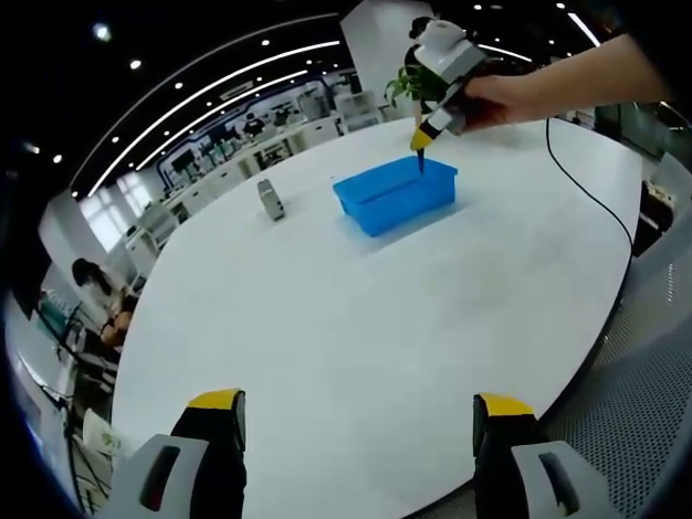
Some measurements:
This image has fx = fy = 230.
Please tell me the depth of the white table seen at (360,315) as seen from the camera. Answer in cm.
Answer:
22.5
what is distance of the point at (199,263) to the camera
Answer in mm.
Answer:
462
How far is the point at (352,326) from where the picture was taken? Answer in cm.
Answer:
21.9
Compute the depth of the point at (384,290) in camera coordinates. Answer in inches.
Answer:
9.4
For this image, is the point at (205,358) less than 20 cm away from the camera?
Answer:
No
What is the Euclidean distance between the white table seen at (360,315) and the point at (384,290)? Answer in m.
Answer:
0.037
